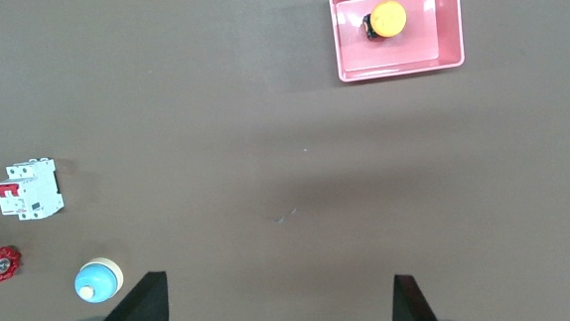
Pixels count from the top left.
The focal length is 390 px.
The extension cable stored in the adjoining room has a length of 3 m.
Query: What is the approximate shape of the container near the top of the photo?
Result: The container is approximately rectangular, with rounded corners.
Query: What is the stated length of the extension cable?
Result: The stated length of the extension cable is 3 m.
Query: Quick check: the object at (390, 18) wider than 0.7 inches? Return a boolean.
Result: True
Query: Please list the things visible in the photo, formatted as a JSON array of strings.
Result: ["pink container", "yellow-topped item with a black base", "white device with a red switch", "round red item", "blue and white rounded item", "dark gripper fingers"]
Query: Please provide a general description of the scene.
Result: The photo looks down on a plain, brownish-grey surface. A pink container holding a yellow-topped item is at the upper right, while a white device with a red switch, a round red item and a blue and white item lie towards the left. Two dark gripper fingers are visible along the bottom edge.
